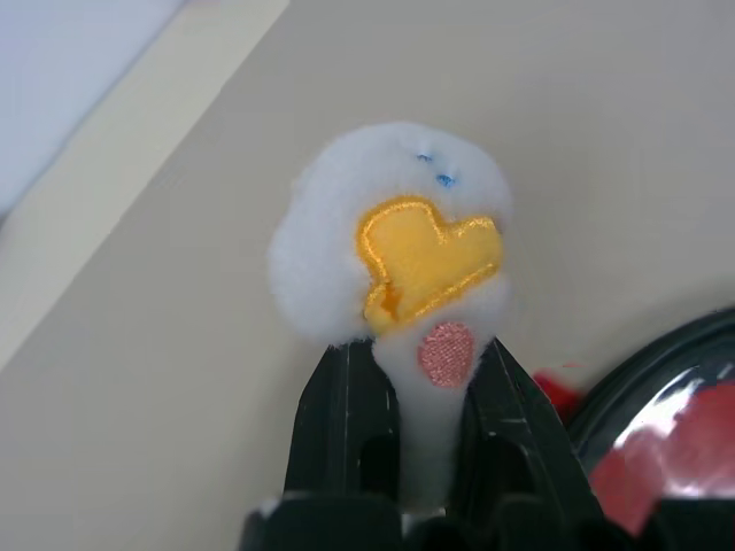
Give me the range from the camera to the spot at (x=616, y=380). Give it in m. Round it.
Maybe 0.12 m.

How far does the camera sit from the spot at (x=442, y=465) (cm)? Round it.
Maybe 7 cm.

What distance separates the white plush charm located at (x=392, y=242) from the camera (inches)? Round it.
Close to 3 in.

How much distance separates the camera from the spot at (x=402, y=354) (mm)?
Maybe 67 mm.

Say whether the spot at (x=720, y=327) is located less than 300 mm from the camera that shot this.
yes

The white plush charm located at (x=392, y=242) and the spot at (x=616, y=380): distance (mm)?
It's about 89 mm.

